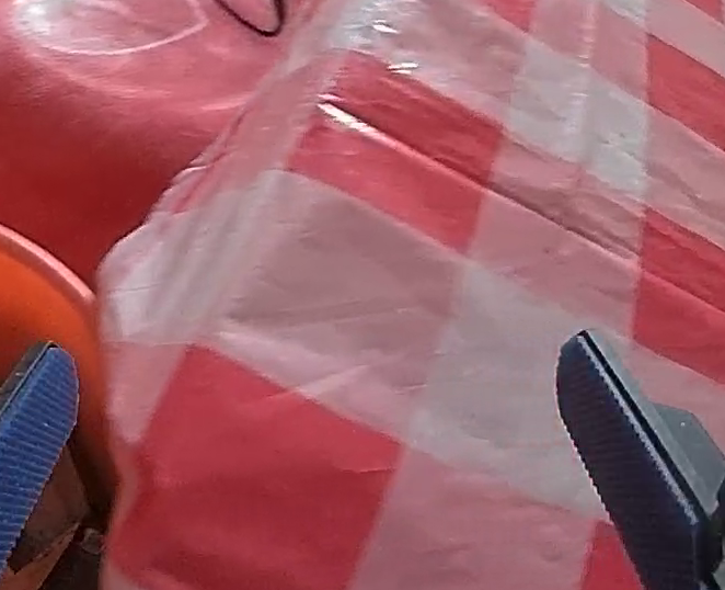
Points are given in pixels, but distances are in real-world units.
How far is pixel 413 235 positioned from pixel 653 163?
110 millimetres

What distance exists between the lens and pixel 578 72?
239mm

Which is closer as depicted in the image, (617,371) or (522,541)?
(617,371)

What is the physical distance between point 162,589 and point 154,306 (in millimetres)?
81

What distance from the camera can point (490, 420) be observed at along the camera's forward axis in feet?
0.540

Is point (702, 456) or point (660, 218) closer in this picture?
point (702, 456)

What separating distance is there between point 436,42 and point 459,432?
0.439ft

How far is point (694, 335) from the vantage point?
0.199 metres

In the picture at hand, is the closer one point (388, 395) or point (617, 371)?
point (617, 371)

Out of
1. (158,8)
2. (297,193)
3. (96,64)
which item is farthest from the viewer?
(158,8)

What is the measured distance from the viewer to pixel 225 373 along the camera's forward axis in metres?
0.148

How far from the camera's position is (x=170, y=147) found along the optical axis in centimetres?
27.6

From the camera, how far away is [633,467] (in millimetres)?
88

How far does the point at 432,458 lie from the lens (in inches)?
6.13

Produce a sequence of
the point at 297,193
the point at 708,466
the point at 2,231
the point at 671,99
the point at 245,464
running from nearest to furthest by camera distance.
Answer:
the point at 708,466, the point at 245,464, the point at 297,193, the point at 2,231, the point at 671,99

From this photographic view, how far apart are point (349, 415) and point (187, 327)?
0.043 metres

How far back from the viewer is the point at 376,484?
0.489 ft

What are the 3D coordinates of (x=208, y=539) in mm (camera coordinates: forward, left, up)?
(132, 31, -52)

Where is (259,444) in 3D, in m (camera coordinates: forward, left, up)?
(0.144, 0.022, -0.033)

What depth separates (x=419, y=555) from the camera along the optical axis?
14.5cm

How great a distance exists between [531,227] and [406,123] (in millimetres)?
49

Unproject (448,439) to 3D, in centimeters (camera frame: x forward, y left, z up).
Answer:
(15.9, -2.1, -3.5)

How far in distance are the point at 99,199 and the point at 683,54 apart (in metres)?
0.275
